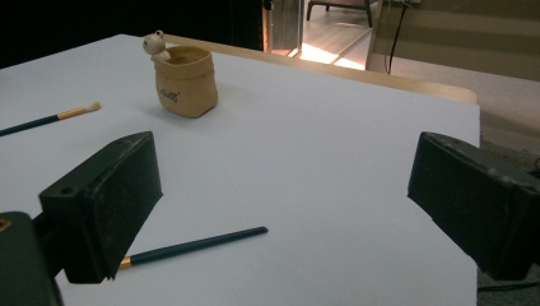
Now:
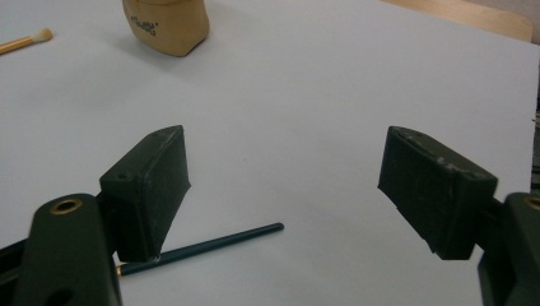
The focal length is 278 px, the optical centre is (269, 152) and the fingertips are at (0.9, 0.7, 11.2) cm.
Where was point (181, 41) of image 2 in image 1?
[196, 105]
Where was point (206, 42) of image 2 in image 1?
[215, 109]
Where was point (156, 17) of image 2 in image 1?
[178, 87]
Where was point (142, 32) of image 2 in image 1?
[167, 100]
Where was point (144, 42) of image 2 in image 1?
[168, 109]
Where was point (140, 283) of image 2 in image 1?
[143, 273]
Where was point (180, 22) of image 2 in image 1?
[196, 91]
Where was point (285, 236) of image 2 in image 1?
[270, 239]
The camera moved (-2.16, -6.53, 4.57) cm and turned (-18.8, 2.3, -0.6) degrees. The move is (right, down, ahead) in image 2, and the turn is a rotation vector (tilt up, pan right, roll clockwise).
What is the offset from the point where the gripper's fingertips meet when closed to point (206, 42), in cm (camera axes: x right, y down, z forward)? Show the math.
Same point in image 1: (215, 109)
Lens distortion: small
Without the rotation = (215, 109) rotated by (18.8, -2.3, 0.6) degrees = (197, 5)
Shift in y = 5 - 42 = -37 px
Pixels from centre = 5 - 152 = -147 px
Depth = (focal length × move down - pixels from centre × move ahead) / shift = (278 × (-6.53) - (-147) × 4.57) / (-37) = (-1815.34 - (-671.79)) / (-37) = -1143.55 / (-37) = 30.9 cm
Right of the camera = (x - centre x) × depth / focal length = (206 - 269) × 30.9 / 278 = -7.0 cm
Down from the camera = (y - centre y) × depth / focal length = (42 - 152) × 30.9 / 278 = -12.2 cm
From the fingertips = (right, down, depth) - fingertips = (-7.0, -12.2, 30.9) - (0.9, 0.7, 11.2) = (-7.9, -12.9, 19.7) cm
Would the fingertips close on that exact spot? no
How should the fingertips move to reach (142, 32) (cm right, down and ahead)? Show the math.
Same point in image 1: (167, 100)
Lens distortion: small
Without the rotation = (167, 100) rotated by (18.8, -2.3, 0.6) degrees = (141, -8)
Shift in y = -8 - 32 = -40 px
Pixels from centre = -8 - 152 = -160 px
Depth = (focal length × move down - pixels from centre × move ahead) / shift = (278 × (-6.53) - (-160) × 4.57) / (-40) = (-1815.34 - (-731.2)) / (-40) = -1084.14 / (-40) = 27.1 cm
Right of the camera ≈ -12.6 cm
Down from the camera ≈ -11.9 cm
From the fingertips = (right, down, depth) - fingertips = (-12.6, -11.9, 27.1) - (0.9, 0.7, 11.2) = (-13.5, -12.6, 15.9) cm
Would the fingertips close on that exact spot? no
